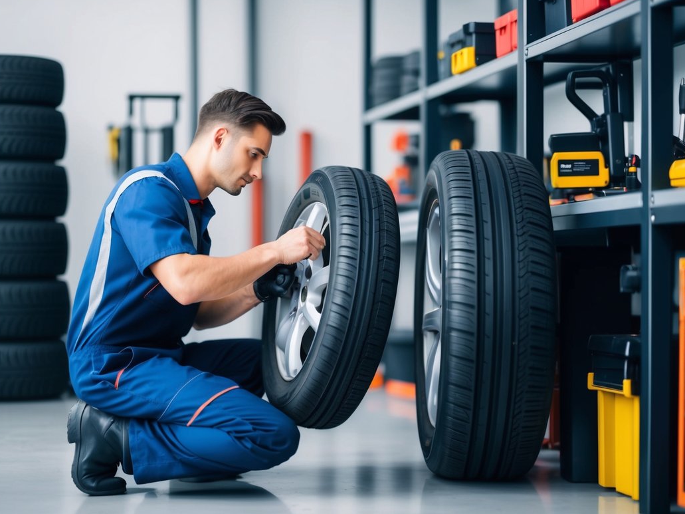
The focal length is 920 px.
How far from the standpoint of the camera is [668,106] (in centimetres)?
234

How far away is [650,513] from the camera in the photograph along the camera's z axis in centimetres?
231

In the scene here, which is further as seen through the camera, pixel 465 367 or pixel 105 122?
pixel 105 122

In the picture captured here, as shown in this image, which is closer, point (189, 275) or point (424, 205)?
point (189, 275)

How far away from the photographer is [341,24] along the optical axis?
6604 mm

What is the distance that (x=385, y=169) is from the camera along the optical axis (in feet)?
21.9

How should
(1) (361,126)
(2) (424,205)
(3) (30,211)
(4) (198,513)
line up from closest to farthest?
(4) (198,513), (2) (424,205), (3) (30,211), (1) (361,126)

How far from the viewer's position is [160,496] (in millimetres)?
2495

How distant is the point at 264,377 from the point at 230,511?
0.69 m

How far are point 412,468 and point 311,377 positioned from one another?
0.58m

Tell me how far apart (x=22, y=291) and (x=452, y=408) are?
294 cm

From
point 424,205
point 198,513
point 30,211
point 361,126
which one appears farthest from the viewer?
point 361,126

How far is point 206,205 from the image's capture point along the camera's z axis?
280 centimetres

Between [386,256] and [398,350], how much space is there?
2612 millimetres

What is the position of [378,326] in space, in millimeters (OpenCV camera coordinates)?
(100, 194, 2568)

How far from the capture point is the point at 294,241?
2588 millimetres

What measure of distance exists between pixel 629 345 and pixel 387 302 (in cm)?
65

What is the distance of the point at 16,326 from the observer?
4684 millimetres

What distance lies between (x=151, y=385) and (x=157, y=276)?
0.97 feet

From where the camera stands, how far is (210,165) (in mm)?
2715

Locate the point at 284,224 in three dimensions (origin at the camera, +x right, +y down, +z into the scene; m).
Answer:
(-0.20, -0.11, 3.18)

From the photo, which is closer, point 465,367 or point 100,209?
point 465,367

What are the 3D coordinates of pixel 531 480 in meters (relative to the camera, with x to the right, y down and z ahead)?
(0.56, 0.66, 2.73)
